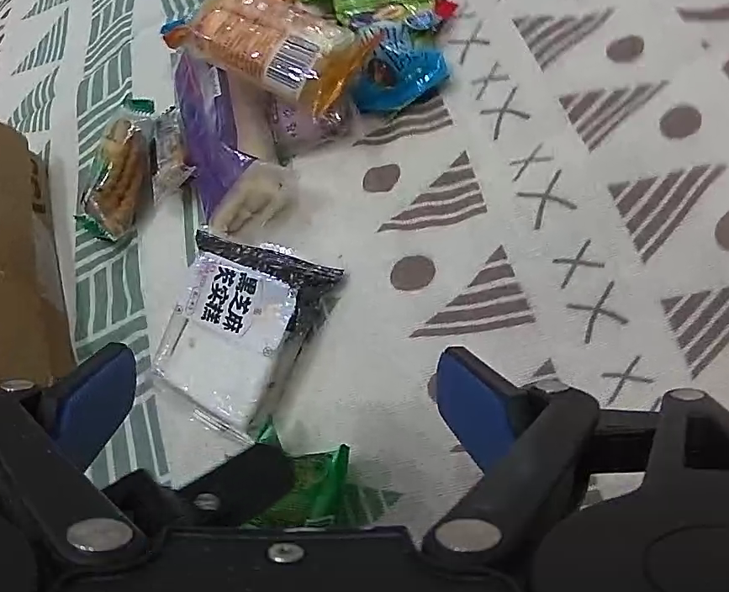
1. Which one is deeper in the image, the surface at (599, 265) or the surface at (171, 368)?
the surface at (171, 368)
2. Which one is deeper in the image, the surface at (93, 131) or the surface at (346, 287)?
the surface at (93, 131)
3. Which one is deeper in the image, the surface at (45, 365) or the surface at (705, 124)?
the surface at (45, 365)
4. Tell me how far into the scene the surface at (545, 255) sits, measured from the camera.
22.8 centimetres
